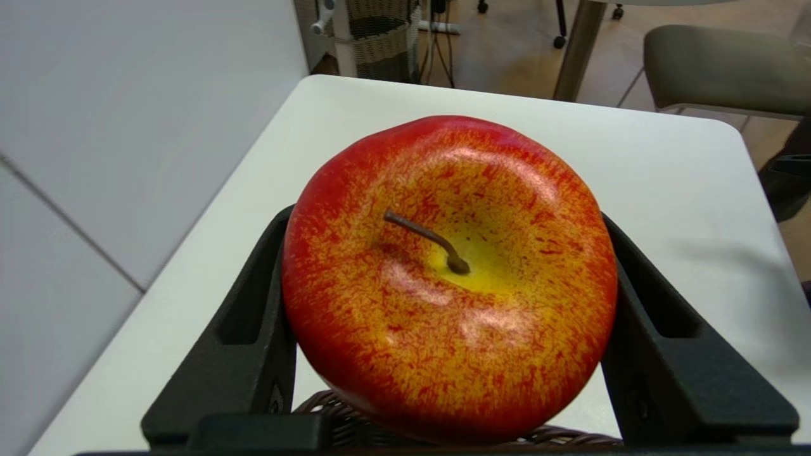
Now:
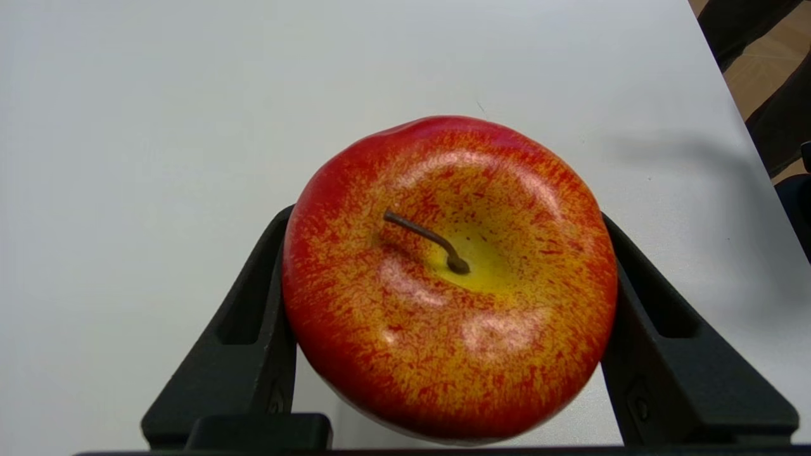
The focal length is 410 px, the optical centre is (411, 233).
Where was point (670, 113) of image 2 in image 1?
[722, 229]
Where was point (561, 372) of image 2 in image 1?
on the gripper
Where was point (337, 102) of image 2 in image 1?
hidden
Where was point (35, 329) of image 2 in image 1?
hidden
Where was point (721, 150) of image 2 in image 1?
[761, 258]
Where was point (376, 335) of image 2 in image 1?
moved
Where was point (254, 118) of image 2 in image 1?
hidden
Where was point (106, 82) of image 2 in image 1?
hidden
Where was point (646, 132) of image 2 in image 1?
[703, 241]
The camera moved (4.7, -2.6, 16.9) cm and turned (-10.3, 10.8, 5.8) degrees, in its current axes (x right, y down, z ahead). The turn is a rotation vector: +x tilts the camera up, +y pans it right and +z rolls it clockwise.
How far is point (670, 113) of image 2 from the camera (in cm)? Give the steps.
In image 1: (722, 229)
Lens distortion: small
With the camera's turn undone = (722, 229) rotated by (10.3, -10.8, -5.8) degrees = (615, 134)
Parallax in x = 615 - 670 = -55 px
Pixels from centre = 615 - 411 = 204 px
Depth = (focal length × move right - pixels from centre × move ahead) / parallax = (410 × 4.7 - 204 × 16.9) / (-55) = (1927 - 3447.6) / (-55) = -1520.6 / (-55) = 27.6 cm
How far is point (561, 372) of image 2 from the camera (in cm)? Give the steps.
In image 1: it moves with the camera, so can't triangulate
Depth ≈ 7.3 cm
